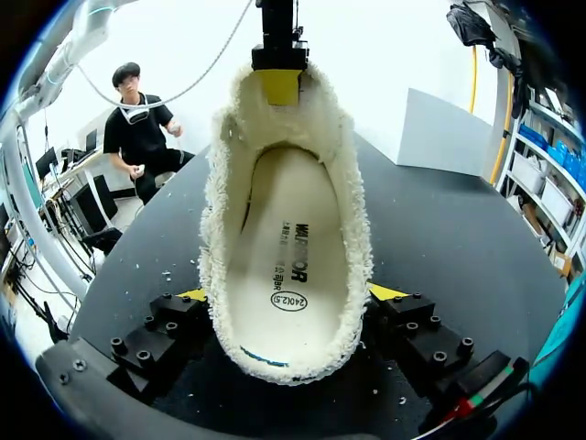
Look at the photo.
<question>Report the depth difference of the spot at <163, 197> with respect to the insole at pixel <288, 266>.</question>
<answer>About 10.9 centimetres</answer>
<question>Hey, which is nearer the camera, the spot at <372, 318> or the spot at <275, 165>?</question>
<answer>The spot at <372, 318></answer>
<question>Is the spot at <216, 249> farther from the camera than the spot at <195, 190>, or is it the other way around?</question>
<answer>The spot at <195, 190></answer>
